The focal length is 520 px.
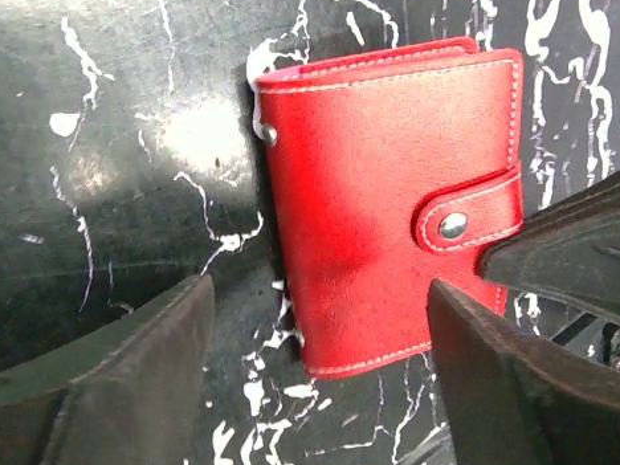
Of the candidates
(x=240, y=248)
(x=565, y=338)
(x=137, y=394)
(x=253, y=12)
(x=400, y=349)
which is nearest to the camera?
(x=137, y=394)

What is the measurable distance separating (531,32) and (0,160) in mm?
199

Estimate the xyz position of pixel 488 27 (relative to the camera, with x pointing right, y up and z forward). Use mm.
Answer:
(69, 79, 197)

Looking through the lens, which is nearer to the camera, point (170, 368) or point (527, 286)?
point (170, 368)

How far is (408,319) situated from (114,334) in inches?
4.30

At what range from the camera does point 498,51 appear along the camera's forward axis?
0.148 metres

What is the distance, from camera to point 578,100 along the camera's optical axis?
0.246m

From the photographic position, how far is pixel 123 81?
0.130 metres

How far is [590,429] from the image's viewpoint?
0.192 ft

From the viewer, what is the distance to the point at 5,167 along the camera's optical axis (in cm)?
12.1

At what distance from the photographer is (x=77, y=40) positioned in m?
0.121

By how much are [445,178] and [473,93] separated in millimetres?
26

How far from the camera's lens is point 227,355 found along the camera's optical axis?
17.4cm

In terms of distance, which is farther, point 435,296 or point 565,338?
point 565,338

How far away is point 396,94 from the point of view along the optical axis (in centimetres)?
14.2

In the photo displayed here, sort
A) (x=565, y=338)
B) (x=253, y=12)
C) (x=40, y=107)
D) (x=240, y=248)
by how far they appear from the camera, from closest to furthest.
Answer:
(x=40, y=107) < (x=253, y=12) < (x=240, y=248) < (x=565, y=338)

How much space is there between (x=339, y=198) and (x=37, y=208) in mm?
79

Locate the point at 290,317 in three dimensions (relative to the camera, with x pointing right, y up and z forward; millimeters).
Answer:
(-7, -30, 184)

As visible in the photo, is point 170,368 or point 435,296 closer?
point 170,368

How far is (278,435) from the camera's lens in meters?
0.199

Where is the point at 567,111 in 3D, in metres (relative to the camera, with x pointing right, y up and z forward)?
(0.124, 0.058, 0.244)

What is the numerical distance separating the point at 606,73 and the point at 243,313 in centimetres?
21.7

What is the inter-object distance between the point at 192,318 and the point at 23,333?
0.046 metres
